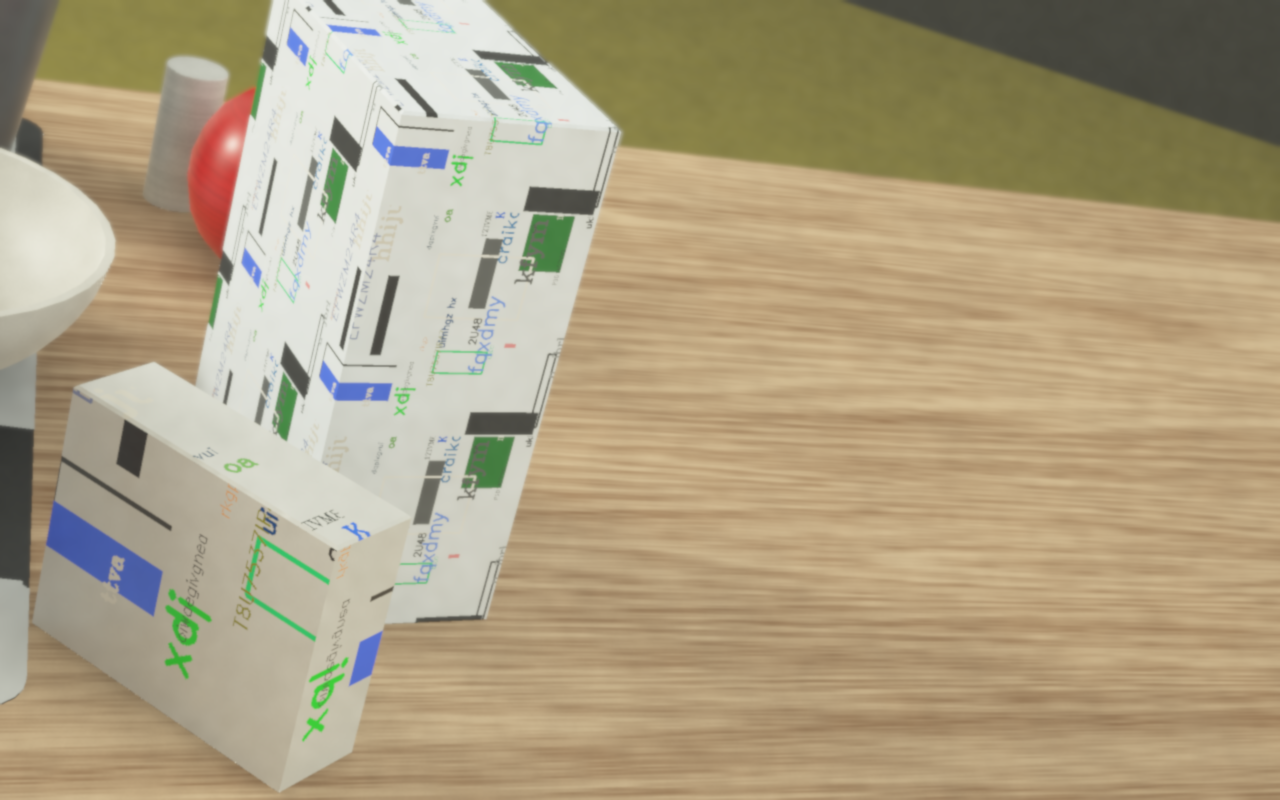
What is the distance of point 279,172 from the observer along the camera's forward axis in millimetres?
632

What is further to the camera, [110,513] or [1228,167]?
[1228,167]

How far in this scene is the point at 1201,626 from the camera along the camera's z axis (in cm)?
77.9

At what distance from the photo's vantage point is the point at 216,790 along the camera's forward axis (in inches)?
21.97

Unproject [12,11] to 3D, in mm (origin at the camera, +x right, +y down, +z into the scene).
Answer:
(-221, -137, 799)

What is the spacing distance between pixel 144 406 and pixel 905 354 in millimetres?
428

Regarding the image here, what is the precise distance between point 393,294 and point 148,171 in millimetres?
303

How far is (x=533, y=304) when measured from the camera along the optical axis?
61.0 cm

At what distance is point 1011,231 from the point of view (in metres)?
1.10

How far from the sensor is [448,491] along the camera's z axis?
2.065 ft

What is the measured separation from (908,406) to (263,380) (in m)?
0.32

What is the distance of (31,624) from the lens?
1.966 feet

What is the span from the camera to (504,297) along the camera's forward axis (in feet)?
1.98

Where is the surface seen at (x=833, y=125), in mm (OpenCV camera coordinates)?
(279, -395, 3265)

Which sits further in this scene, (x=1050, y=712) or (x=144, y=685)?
(x=1050, y=712)

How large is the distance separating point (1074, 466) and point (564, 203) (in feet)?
1.11

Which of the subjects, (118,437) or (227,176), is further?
(227,176)
